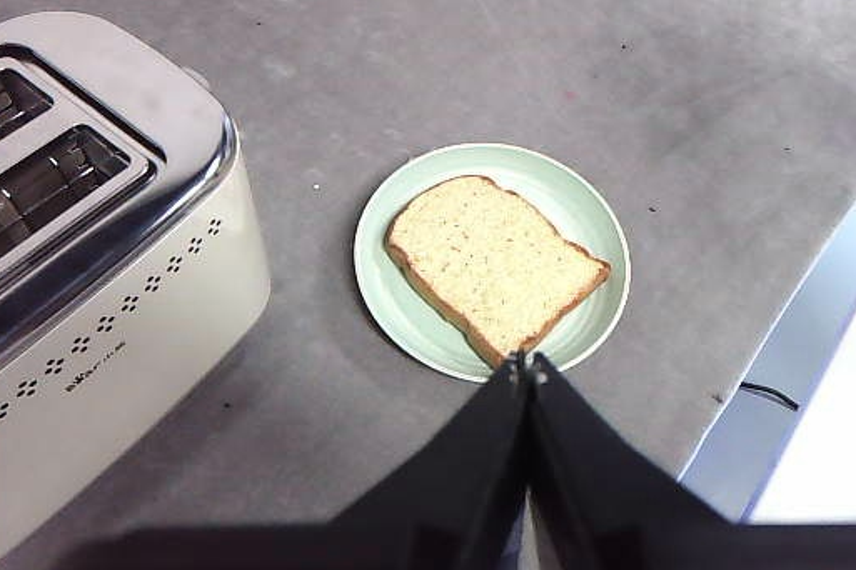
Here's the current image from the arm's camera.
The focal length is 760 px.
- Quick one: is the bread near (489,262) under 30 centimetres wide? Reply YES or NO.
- YES
